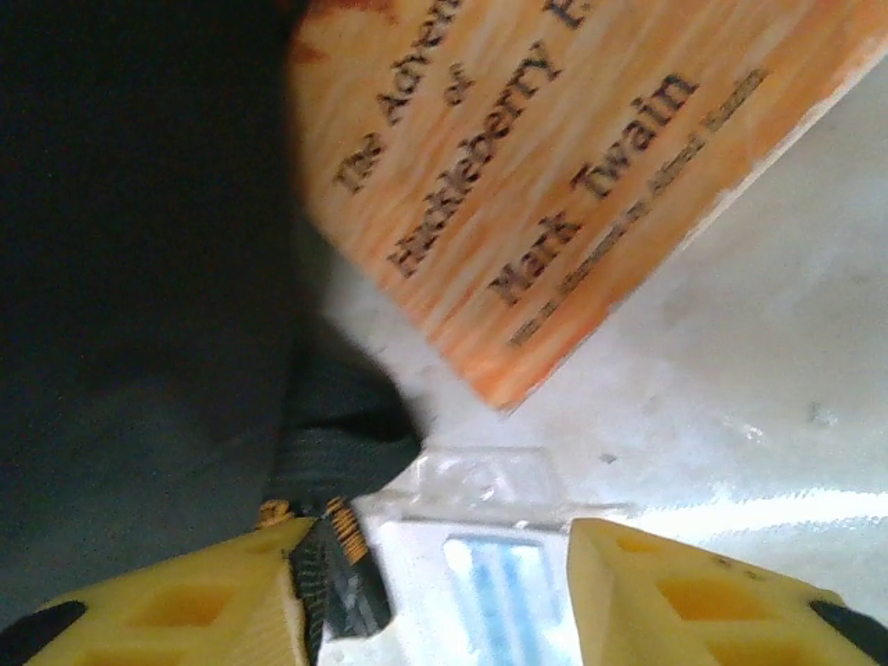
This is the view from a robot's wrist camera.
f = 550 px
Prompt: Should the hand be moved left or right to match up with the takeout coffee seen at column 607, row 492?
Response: takeout coffee not visible

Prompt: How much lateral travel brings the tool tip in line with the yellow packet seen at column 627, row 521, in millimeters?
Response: no yellow packet in this image

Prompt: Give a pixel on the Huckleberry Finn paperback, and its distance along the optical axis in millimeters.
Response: column 555, row 167, 106 mm

